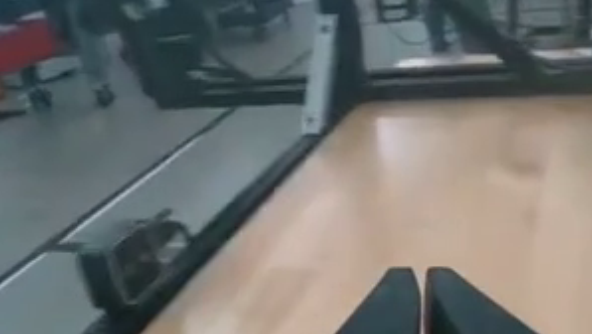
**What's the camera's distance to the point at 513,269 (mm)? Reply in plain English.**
In this image, the depth of the point at 513,269 is roughly 397 millimetres.

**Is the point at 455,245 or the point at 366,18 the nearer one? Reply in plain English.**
In the depth comparison of the point at 455,245 and the point at 366,18, the closer one is the point at 455,245.

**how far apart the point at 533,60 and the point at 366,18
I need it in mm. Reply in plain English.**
The distance from the point at 533,60 to the point at 366,18 is 205 millimetres.

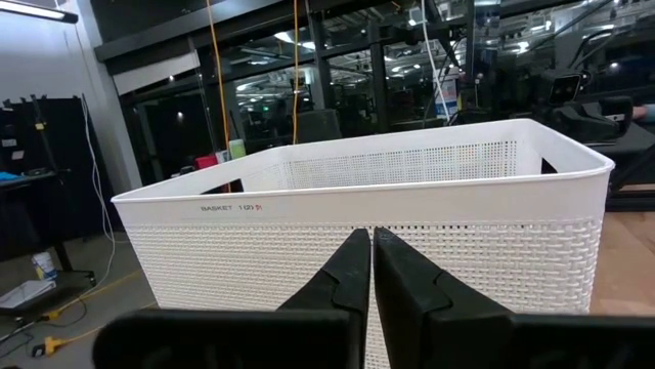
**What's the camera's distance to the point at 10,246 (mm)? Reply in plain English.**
In this image, the depth of the point at 10,246 is roughly 2571 millimetres.

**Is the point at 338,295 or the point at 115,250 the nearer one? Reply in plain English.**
In the depth comparison of the point at 338,295 and the point at 115,250, the closer one is the point at 338,295.

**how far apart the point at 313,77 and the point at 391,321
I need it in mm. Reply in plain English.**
The distance from the point at 313,77 to the point at 391,321 is 3841 millimetres.

